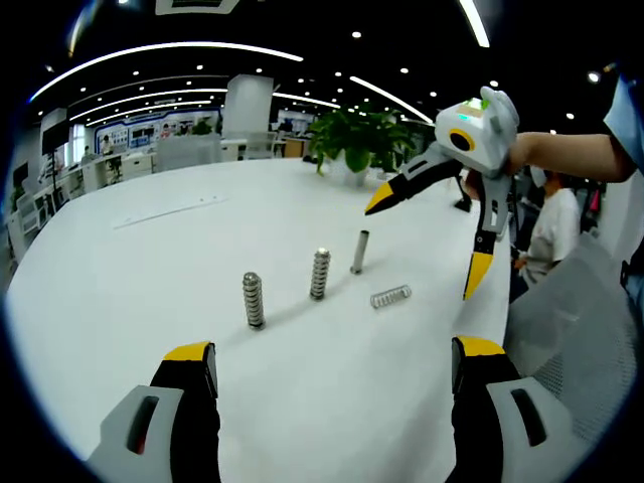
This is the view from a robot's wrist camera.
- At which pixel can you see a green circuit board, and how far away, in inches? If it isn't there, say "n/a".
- n/a
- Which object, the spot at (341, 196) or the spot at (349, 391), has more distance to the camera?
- the spot at (341, 196)
